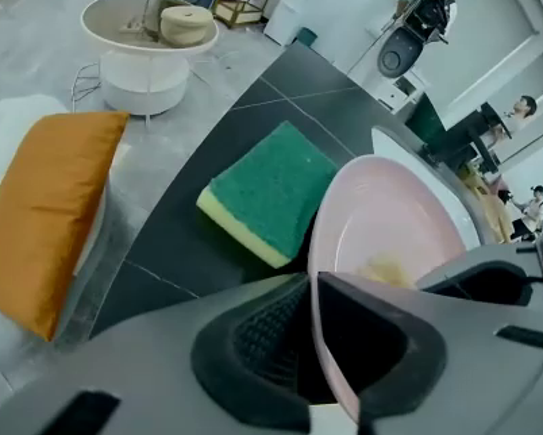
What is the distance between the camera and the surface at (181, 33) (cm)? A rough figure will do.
The camera is 51 cm from the surface at (181, 33).
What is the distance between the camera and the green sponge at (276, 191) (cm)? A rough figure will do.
The camera is 13 cm from the green sponge at (276, 191).
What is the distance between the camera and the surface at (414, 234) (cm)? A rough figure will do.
The camera is 17 cm from the surface at (414, 234).
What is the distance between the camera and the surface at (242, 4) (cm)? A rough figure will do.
The camera is 157 cm from the surface at (242, 4).
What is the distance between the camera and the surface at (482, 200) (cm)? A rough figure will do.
The camera is 187 cm from the surface at (482, 200).
